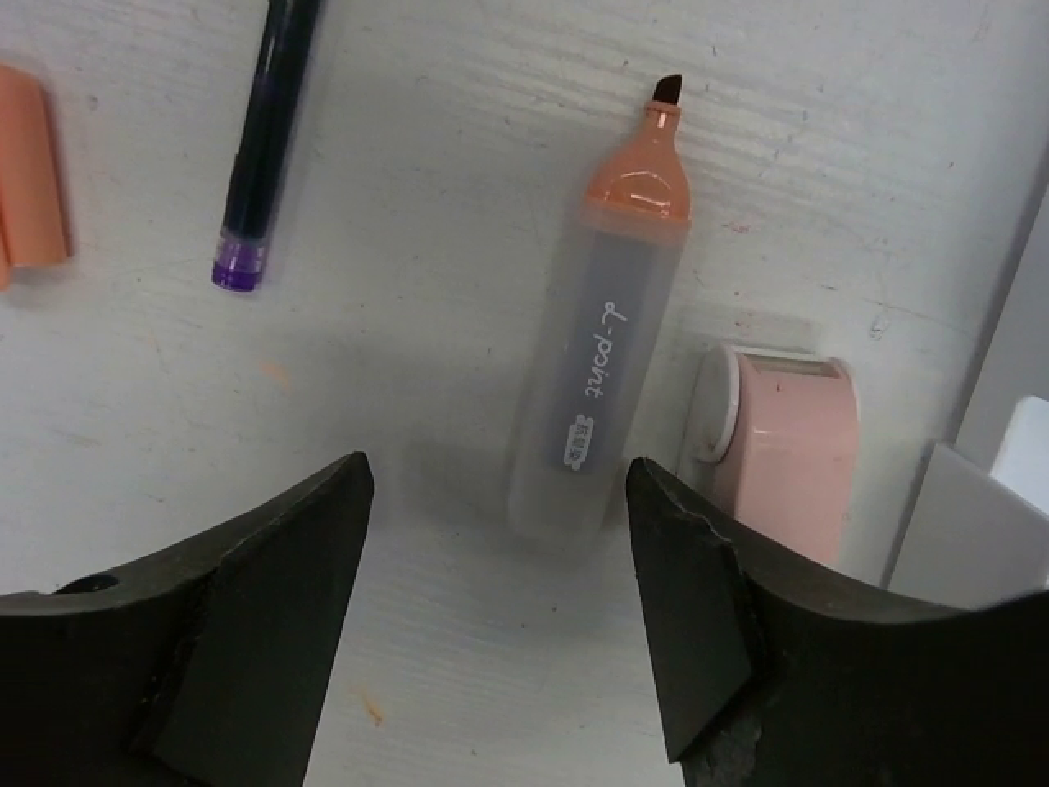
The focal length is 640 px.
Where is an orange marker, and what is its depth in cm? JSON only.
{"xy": [635, 217], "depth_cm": 12.8}
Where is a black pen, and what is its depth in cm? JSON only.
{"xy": [271, 140], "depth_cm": 13.2}
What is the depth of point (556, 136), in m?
0.135
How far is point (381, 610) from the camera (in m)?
0.178
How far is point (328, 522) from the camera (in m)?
0.119
